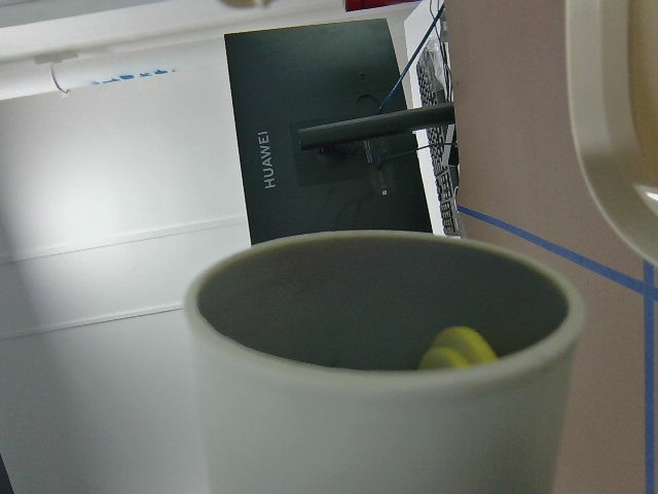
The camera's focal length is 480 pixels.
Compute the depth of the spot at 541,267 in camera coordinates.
6.0 inches
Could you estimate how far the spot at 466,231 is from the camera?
28.3 inches
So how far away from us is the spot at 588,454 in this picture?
18.5 inches
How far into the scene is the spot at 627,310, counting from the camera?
14.5 inches
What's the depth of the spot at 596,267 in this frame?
15.8 inches
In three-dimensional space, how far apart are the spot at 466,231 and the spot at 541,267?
22.9 inches
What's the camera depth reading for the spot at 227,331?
4.8 inches
